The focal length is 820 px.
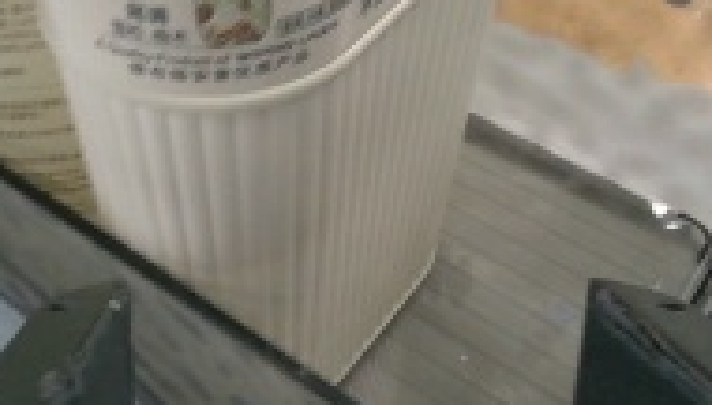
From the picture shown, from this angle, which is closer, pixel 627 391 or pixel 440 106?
pixel 627 391

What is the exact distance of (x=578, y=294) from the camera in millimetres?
242

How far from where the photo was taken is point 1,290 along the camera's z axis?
223 millimetres

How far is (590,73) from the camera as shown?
253 mm

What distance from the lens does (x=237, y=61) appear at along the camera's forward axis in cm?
11.4

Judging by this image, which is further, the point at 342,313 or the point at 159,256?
the point at 342,313

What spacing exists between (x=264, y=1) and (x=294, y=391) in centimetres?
6.6

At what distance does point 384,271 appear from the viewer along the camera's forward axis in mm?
202

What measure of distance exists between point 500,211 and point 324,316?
98mm

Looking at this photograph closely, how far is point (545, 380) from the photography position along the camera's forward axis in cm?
22.3

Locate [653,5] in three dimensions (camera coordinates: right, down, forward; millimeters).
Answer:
(78, -51, 230)

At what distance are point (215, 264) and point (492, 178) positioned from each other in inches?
5.62

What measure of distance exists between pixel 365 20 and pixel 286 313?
6.2 centimetres

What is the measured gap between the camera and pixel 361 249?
0.179m

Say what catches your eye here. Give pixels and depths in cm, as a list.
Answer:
- cream bottle [282, 125]: 12.7 cm

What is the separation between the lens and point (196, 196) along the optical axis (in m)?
0.134

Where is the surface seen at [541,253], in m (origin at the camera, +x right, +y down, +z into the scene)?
(0.055, 0.016, 0.251)

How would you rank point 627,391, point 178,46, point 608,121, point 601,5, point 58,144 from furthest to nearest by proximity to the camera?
1. point 608,121
2. point 601,5
3. point 58,144
4. point 178,46
5. point 627,391
